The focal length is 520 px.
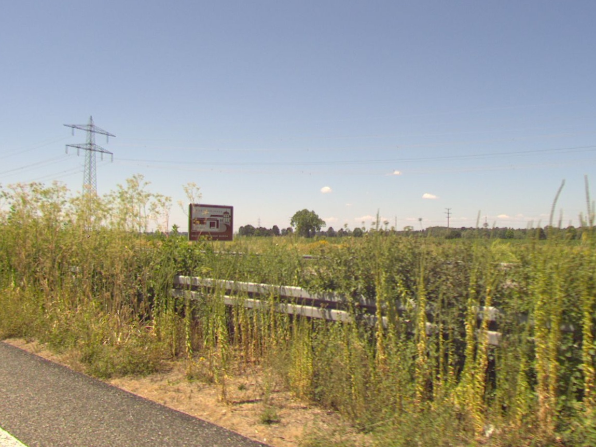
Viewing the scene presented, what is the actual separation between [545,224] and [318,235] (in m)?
2.62

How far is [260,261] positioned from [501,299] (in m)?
2.93

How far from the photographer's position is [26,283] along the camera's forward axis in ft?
31.3

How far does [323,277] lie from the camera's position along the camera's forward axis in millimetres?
5722

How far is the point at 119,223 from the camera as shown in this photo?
723 cm

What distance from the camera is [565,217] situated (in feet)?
11.5

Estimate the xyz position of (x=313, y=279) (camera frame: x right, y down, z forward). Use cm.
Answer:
(17, 59, 567)

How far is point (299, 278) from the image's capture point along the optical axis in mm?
5886

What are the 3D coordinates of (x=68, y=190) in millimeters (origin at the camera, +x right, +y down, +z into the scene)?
(-3515, -499, 8055)

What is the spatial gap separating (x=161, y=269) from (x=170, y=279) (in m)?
0.35

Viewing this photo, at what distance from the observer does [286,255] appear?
620 centimetres

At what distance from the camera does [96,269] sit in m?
8.27

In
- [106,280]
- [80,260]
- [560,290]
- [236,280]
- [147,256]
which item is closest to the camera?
[560,290]

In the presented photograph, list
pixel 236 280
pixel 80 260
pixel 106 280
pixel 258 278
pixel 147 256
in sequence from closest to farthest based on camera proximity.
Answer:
pixel 258 278
pixel 236 280
pixel 147 256
pixel 106 280
pixel 80 260

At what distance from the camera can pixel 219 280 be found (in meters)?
7.49

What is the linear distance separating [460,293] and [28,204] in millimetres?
7332

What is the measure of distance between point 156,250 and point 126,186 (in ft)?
3.66

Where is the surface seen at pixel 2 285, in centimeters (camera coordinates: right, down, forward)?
(-504, 103, 899)

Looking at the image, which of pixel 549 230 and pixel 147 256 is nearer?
pixel 549 230

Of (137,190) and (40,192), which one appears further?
(40,192)

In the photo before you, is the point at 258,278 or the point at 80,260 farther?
the point at 80,260

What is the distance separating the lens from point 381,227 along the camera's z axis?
16.8 ft

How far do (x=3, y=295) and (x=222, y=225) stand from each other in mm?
31985
